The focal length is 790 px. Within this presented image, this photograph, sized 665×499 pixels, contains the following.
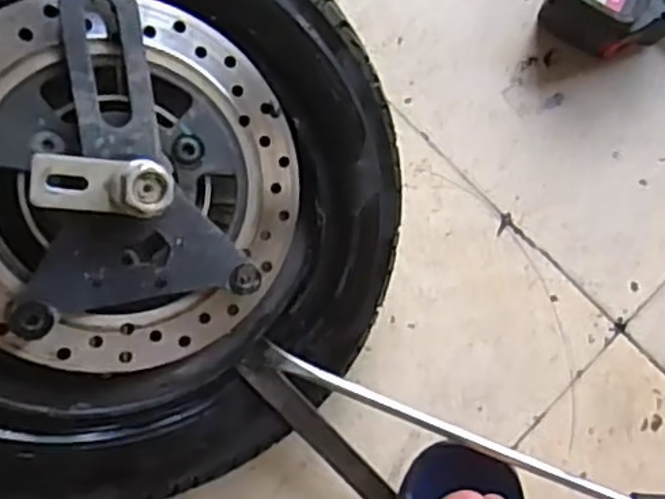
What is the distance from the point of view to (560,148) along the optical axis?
609mm

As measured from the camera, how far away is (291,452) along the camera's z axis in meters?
0.604

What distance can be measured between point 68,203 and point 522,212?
34.3 centimetres

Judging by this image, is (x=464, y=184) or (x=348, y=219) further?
(x=464, y=184)

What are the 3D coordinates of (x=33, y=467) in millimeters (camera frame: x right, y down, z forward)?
(-171, 127, 488)

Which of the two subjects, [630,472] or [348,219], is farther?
[630,472]

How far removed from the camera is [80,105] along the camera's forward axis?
40.9 cm

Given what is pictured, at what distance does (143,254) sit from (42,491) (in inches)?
6.42

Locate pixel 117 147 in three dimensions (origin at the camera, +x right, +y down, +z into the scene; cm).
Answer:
(-10.5, -5.1, 41.8)

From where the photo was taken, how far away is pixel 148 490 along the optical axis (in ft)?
1.696

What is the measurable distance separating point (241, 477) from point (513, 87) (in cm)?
36.6

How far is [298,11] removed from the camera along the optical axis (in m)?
0.462

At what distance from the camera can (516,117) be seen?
2.005ft

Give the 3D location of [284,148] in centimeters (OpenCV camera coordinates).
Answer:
(-2.6, -5.9, 47.0)

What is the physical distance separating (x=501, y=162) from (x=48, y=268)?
34.2cm

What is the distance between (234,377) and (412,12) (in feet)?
1.040

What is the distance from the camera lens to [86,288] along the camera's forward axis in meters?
0.418

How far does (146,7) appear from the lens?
0.433m

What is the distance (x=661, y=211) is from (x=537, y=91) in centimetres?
13.9

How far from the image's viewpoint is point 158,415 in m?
0.507
